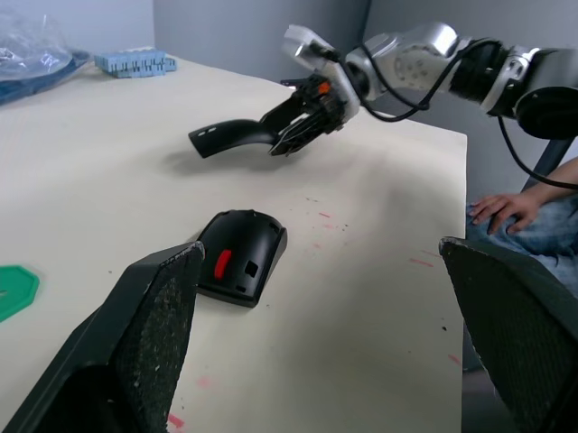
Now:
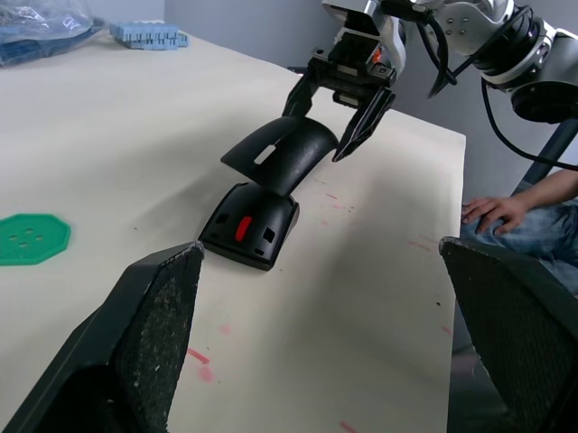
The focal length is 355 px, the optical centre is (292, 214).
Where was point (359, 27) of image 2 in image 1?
moved
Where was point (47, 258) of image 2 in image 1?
[10, 315]
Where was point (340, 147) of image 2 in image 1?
moved
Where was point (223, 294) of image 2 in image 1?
[203, 340]
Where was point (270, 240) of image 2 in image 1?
[253, 274]
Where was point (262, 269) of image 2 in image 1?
[246, 306]
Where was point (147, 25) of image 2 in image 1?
[133, 53]
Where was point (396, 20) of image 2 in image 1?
moved
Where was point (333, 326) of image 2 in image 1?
[326, 367]
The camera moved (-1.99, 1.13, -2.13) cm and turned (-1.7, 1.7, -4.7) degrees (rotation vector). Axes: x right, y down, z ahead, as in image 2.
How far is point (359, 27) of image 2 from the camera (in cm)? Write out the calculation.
In image 1: it moved, so can't triangulate
Depth ≈ 28.9 cm
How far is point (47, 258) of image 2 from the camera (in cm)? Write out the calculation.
In image 1: (10, 315)
Lens distortion: too large to triangulate
Depth ≈ 22.1 cm
